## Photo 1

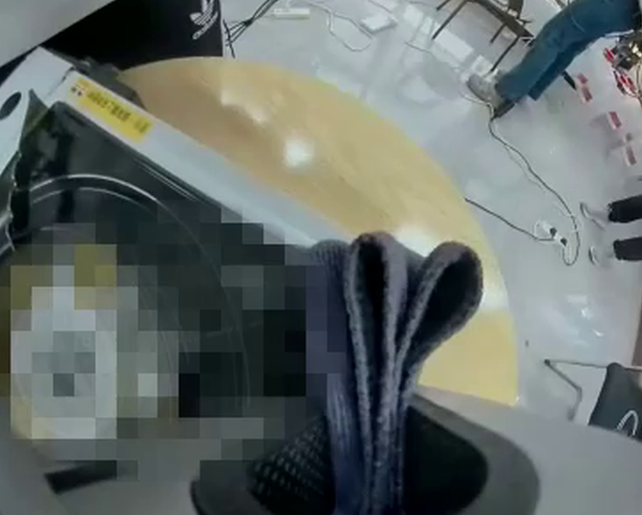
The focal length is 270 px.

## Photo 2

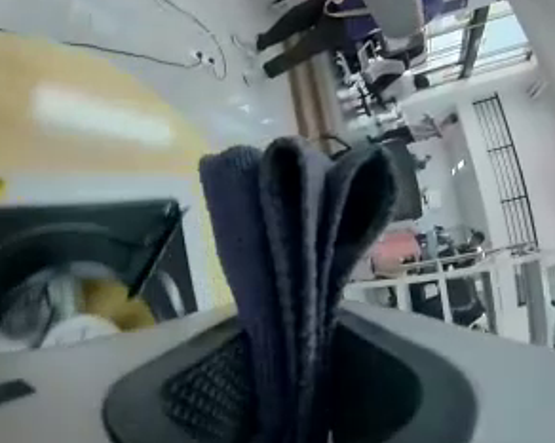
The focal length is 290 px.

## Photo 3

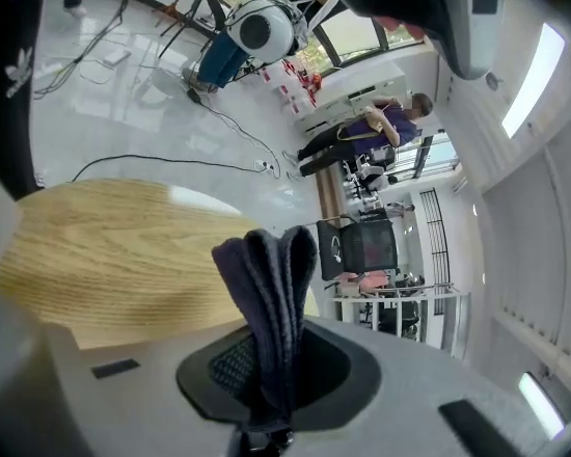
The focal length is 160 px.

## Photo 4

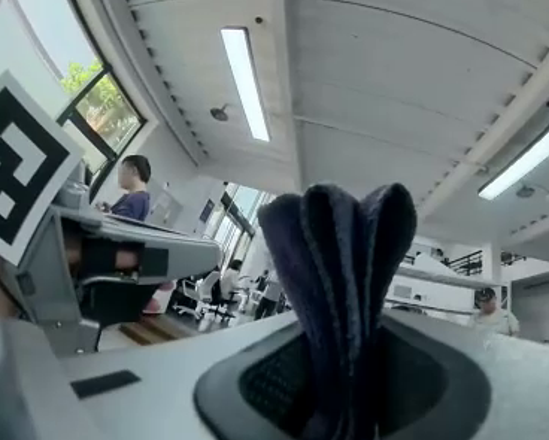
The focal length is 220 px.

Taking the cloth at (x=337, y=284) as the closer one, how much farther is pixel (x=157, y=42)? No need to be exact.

Pixel (x=157, y=42) is 1951 mm farther back.

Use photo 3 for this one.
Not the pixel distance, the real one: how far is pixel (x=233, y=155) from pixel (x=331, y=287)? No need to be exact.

About 2218 mm apart.

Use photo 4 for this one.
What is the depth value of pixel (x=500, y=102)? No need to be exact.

I'd say 1035 mm.

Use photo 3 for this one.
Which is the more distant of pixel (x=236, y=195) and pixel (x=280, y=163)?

The farther one is pixel (x=280, y=163).

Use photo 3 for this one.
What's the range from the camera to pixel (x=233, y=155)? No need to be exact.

Pixel (x=233, y=155) sits about 1177 mm away.

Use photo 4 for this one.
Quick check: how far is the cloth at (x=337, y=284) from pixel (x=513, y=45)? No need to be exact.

About 1966 mm apart.

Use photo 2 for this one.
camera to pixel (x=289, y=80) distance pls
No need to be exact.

2509 mm, roughly.

